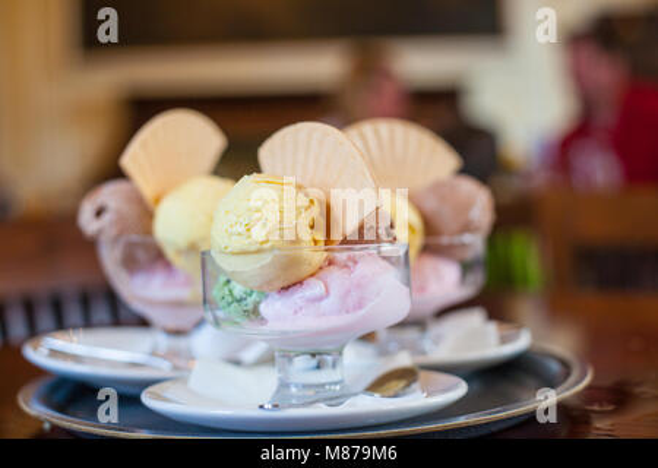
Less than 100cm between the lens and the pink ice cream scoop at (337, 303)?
Yes.

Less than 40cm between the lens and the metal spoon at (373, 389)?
No.

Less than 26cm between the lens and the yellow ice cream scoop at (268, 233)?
No.

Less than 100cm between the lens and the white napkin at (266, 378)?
Yes.

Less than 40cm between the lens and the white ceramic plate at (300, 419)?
No.

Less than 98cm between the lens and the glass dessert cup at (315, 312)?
Yes.

